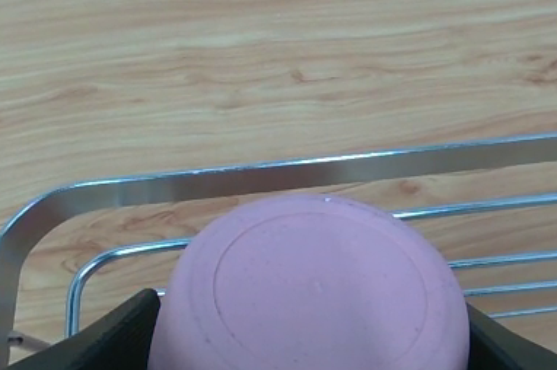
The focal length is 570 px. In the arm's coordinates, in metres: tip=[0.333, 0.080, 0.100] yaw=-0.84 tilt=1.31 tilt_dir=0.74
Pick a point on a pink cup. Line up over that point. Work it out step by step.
Pink cup: at (312, 337)
Where the gripper would land: (297, 313)
Error right in the image ≈ 0.003 m
Error up in the image ≈ -0.023 m
Image right, in the arm's axes = (cos(yaw), sin(yaw)) = (cos(-0.84), sin(-0.84)) = (0.667, -0.745)
Image up, in the arm's axes = (-sin(yaw), cos(yaw)) = (0.745, 0.667)
Move = error right * image right + error up * image up = 0.003 * (0.667, -0.745) + (-0.023) * (0.745, 0.667) = (-0.015, -0.018) m
Goal = tip + move = (0.333, 0.080) + (-0.015, -0.018) = (0.318, 0.062) m
Length of the move = sqrt((-0.015)^2 + (-0.018)^2) = 0.023 m
Lined up already (within 0.02 m)? 0.023 >= 0.02, so no
